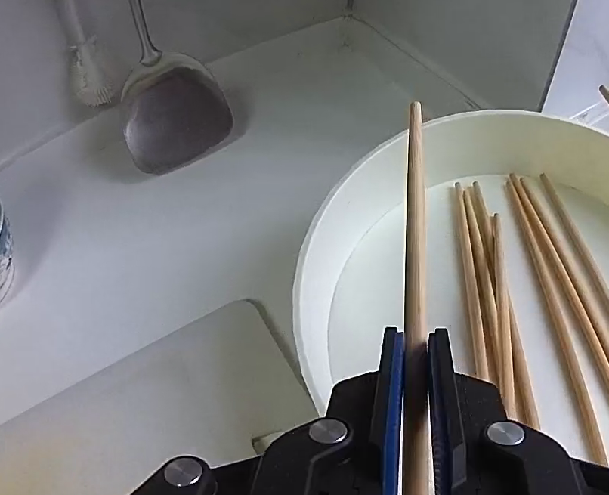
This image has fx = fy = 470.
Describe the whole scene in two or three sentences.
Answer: A black two-fingered gripper holds a thin wooden stick upright in the view, in front of a round white basin containing several similar sticks. To the left, a metal spatula and a white brush-like item are near the back wall of a pale surface. A flat, pale board with a rounded corner lies at the lower left, and part of a patterned container shows at the left edge.
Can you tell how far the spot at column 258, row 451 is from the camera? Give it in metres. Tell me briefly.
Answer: 0.256 m, roughly.
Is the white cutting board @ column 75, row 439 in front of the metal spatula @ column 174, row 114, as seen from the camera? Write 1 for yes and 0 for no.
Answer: 1
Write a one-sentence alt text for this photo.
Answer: A black gripper holds a wooden stick above a white basin with more sticks in it.
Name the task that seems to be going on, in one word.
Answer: Sorting
